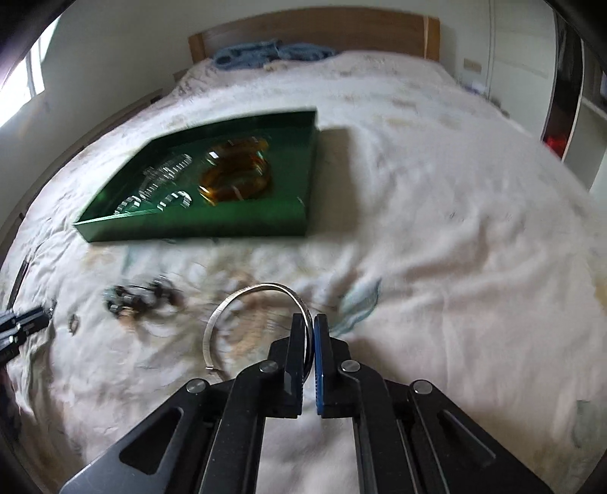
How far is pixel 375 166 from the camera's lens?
0.717 ft

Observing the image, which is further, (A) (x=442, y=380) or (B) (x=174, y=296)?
(B) (x=174, y=296)

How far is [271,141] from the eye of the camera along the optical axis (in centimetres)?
27.9

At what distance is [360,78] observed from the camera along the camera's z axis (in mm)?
650

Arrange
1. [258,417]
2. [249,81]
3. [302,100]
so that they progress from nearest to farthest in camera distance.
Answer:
[258,417], [302,100], [249,81]

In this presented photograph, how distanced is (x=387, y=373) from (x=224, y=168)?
0.238m

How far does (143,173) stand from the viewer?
0.284m

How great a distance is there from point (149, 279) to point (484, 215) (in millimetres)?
295

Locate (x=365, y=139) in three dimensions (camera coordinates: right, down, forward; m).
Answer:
(0.072, -0.150, 0.260)

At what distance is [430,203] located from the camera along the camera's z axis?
181mm

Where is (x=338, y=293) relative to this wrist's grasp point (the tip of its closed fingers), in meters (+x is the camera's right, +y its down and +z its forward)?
(0.017, -0.015, 0.010)

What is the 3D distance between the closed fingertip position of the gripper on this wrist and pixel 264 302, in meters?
0.032

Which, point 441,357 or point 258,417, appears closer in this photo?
point 258,417

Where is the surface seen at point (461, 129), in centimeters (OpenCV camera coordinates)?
(27.3, -23.0, 30.4)

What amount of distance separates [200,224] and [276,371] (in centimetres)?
13.9

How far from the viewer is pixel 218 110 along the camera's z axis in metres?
0.473

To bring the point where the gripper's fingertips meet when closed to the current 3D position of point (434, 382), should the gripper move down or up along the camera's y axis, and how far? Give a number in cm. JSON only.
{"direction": "down", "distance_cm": 2.9}

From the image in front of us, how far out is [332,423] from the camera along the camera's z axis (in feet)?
0.311

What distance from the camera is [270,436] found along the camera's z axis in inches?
3.65

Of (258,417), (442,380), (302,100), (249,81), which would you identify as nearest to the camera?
(258,417)

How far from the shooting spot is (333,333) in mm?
125

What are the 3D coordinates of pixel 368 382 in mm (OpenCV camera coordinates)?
(20, 42, 69)

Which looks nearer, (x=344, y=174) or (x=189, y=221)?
(x=189, y=221)

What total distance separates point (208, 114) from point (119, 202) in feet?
1.126

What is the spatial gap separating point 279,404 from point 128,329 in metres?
0.140

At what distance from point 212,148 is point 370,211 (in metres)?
0.249

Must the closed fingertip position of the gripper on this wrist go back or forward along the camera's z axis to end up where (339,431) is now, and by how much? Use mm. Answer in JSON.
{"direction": "back", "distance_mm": 37}
